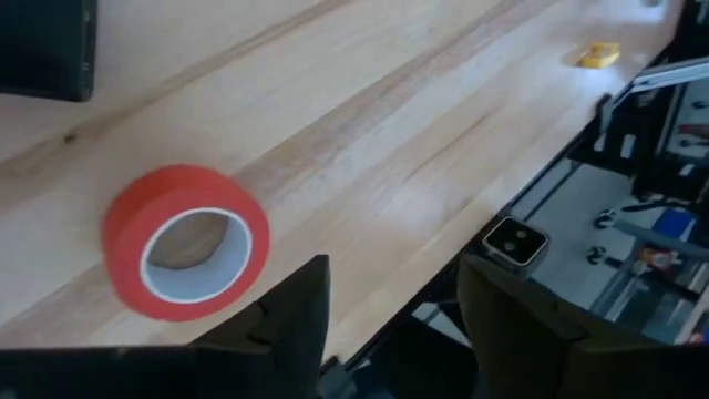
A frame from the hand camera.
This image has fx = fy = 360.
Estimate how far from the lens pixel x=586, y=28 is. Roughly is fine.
320 millimetres
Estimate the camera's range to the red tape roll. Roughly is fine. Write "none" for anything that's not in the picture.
160 millimetres
